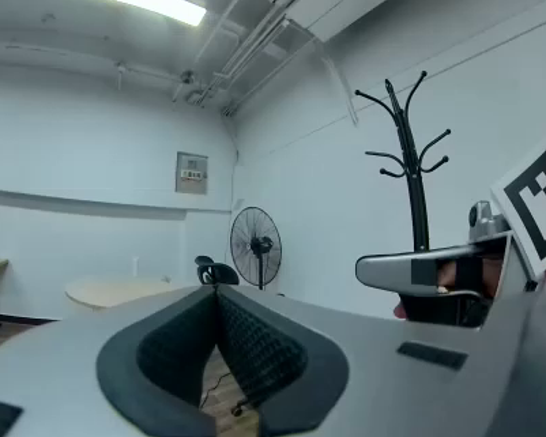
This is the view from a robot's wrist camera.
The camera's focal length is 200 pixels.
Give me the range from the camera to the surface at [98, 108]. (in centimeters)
167.7cm
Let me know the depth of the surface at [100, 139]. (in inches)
68.4in
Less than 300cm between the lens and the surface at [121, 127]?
yes
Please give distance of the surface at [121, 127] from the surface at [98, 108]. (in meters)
0.400m
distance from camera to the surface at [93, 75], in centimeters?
154.6cm
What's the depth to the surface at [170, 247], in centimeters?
247.2cm
